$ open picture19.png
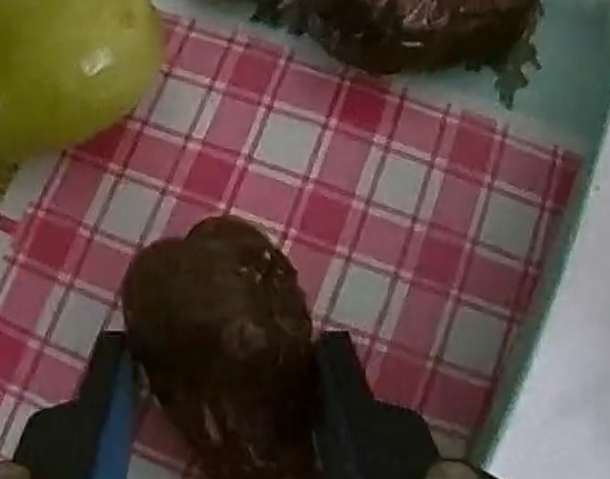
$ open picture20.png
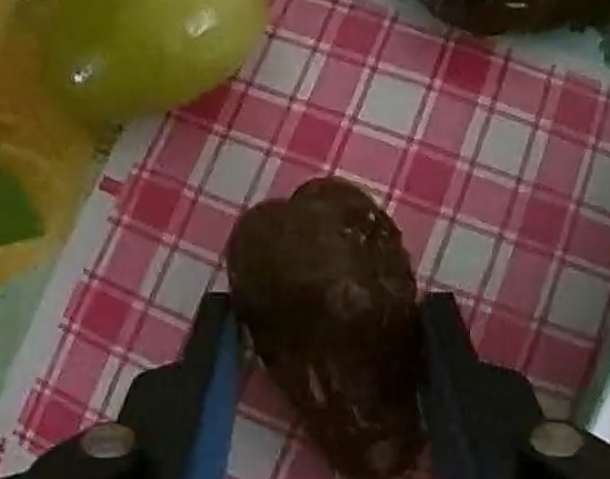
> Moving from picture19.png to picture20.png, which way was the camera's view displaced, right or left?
Left.
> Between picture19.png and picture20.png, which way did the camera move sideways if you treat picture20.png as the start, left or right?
Right.
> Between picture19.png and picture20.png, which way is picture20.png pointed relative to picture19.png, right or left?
Left.
